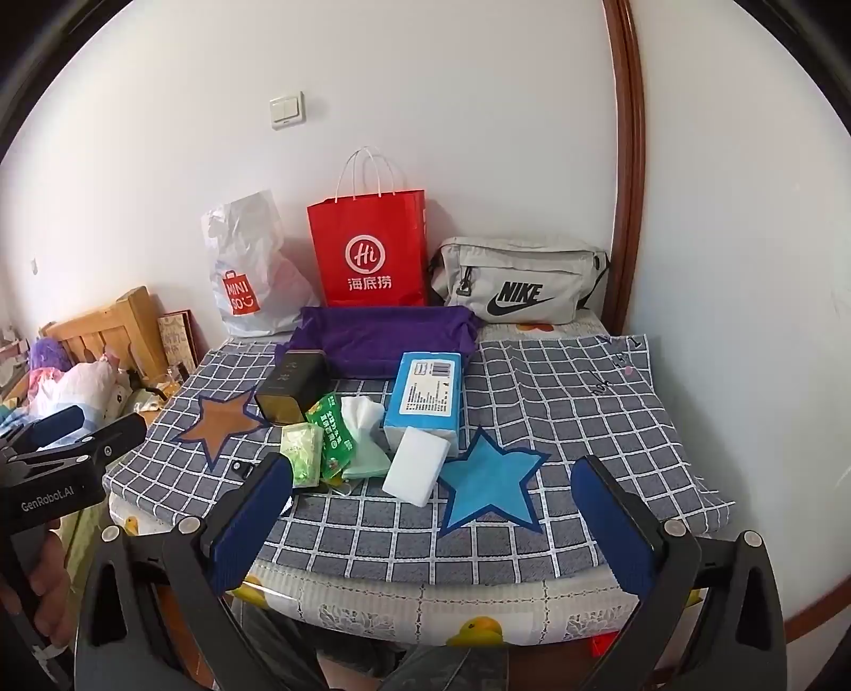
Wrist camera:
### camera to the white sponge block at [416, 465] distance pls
Approximately 341 millimetres.

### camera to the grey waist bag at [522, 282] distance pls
Approximately 639 millimetres.

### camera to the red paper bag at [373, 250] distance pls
Approximately 637 millimetres.

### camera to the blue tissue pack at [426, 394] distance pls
Approximately 426 millimetres.

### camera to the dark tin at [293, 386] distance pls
Approximately 444 millimetres.

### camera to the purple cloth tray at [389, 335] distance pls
Approximately 658 millimetres.

